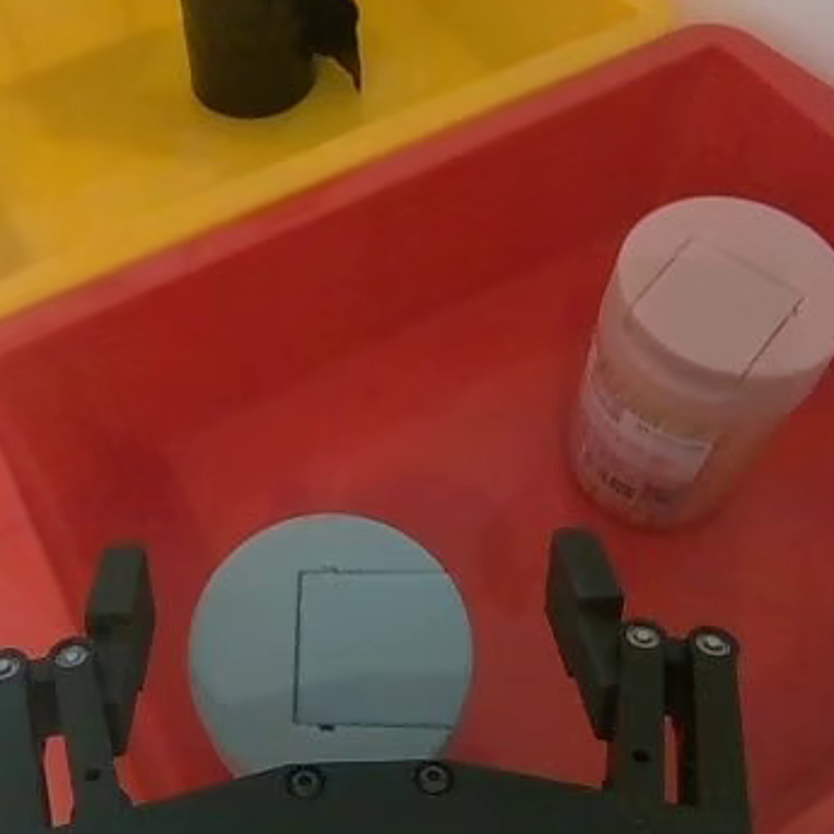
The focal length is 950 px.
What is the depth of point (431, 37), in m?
0.36
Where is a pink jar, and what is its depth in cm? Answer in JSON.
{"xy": [711, 358], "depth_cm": 19.1}
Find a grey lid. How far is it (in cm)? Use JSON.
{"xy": [332, 649], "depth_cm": 15.9}
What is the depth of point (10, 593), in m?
0.18
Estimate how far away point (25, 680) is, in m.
0.15
